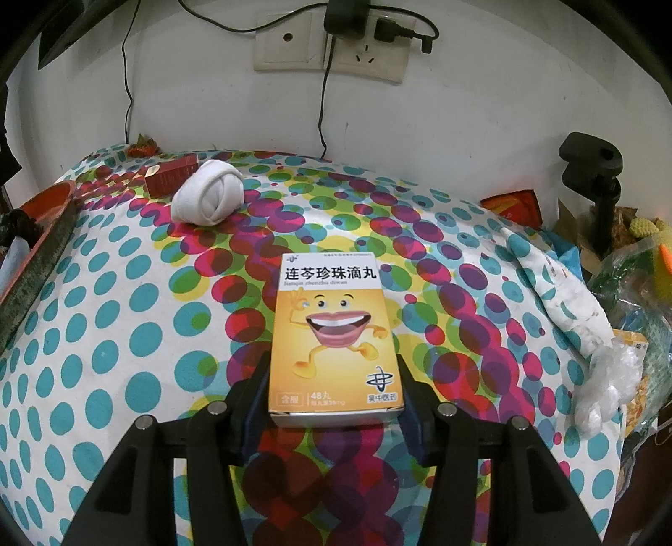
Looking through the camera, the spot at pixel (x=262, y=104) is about 25.3 centimeters away.
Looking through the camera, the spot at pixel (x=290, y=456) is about 10.0 centimeters away.
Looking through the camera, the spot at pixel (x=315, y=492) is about 8.9 centimeters away.
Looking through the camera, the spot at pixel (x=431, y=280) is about 18.1 centimeters away.
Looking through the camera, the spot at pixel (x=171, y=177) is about 21.8 centimeters away.
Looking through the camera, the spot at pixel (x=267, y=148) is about 30.1 centimeters away.
